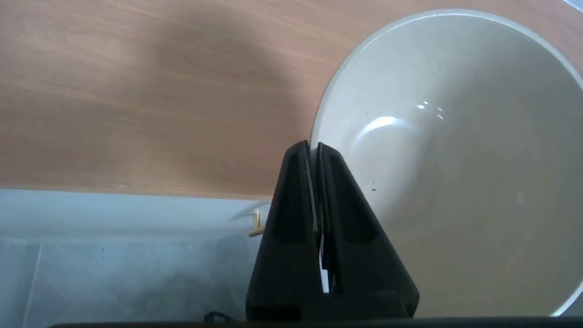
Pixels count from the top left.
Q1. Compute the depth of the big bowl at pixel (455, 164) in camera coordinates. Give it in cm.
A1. ~17 centimetres

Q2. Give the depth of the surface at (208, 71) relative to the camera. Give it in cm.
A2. ~23 centimetres

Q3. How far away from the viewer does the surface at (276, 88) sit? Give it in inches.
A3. ~10 inches

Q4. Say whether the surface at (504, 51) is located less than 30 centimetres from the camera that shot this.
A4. yes

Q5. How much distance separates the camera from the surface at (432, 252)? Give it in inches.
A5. ~7 inches

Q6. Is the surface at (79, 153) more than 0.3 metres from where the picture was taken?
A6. no

